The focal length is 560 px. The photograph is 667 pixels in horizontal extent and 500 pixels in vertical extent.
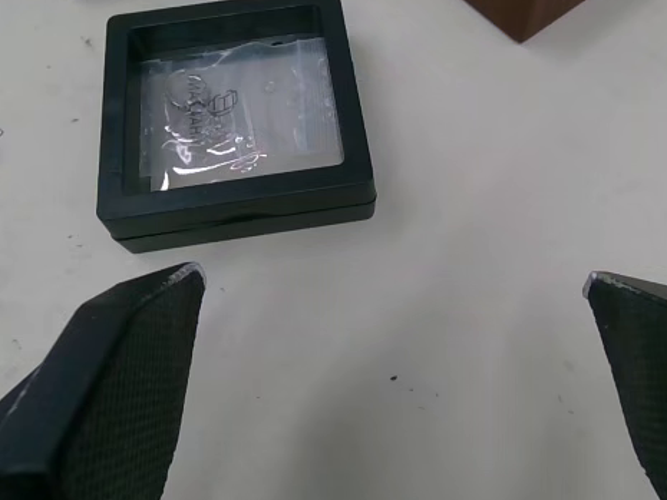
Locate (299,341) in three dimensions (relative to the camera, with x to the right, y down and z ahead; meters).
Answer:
(-0.008, 0.022, 0.133)

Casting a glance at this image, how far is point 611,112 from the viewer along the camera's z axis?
155 mm

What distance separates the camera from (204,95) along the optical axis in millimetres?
159

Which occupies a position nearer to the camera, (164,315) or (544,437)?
(164,315)

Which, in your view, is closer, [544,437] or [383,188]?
[544,437]

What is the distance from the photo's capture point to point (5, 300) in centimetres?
14.2

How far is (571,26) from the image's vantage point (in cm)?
16.8

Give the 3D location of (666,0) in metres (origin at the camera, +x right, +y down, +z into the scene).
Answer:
(0.105, -0.079, 0.170)

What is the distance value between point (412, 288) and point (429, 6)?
0.095 meters

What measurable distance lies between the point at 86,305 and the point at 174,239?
70mm

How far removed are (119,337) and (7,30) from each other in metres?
0.157

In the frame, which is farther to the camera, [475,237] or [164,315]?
[475,237]

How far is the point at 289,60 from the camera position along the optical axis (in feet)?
0.531

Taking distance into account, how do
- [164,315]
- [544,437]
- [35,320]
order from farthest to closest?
[35,320] > [544,437] > [164,315]

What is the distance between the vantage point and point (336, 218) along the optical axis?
5.64 inches

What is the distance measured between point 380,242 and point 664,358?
76 mm

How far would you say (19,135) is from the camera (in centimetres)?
16.2

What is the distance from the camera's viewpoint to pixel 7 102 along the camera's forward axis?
0.167m

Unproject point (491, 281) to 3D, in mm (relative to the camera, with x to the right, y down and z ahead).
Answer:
(38, 8, 136)

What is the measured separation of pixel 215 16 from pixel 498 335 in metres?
0.114

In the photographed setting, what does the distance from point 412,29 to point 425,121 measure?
0.115ft

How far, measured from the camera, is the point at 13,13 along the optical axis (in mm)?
182

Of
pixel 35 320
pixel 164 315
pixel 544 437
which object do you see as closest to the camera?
pixel 164 315
